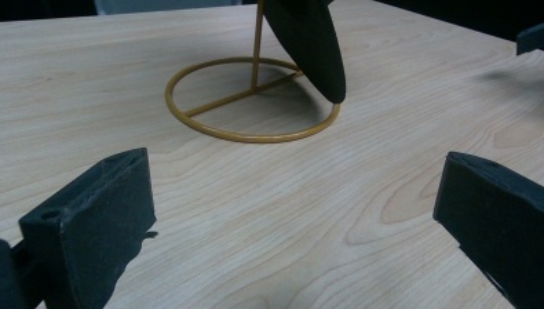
Compare the depth of point (506,222) and point (420,225). Which is farther?
point (420,225)
How much is the distance from point (349,225) to point (318,279)?
0.040 m
Check if point (223,79) is closer to camera than point (232,168).
no
Which is closer to where the photo was taken from, point (349,225) or point (39,120)?
point (349,225)
